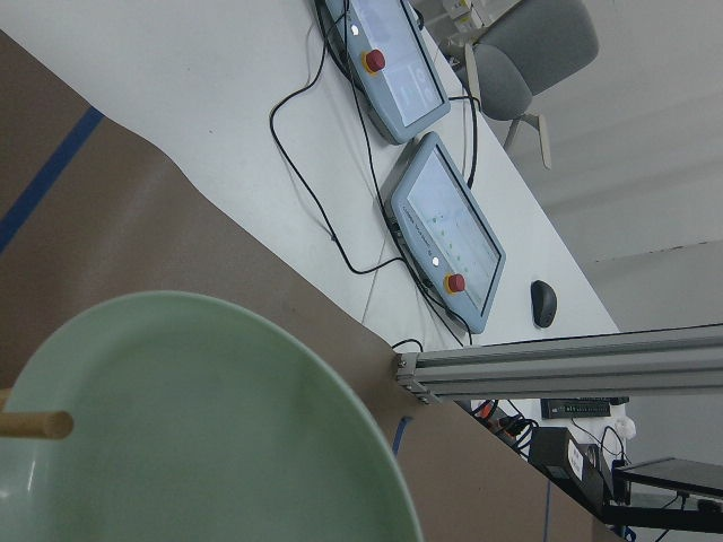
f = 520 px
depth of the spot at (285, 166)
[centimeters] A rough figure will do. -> It's 63 centimeters away.
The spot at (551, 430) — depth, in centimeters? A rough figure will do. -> Close to 103 centimeters.
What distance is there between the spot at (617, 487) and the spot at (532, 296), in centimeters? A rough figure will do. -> ~57 centimeters
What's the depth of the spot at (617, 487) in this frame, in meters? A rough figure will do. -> I'd say 1.31 meters.
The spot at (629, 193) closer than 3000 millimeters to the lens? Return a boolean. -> True
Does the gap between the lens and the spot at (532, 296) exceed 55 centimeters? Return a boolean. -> True
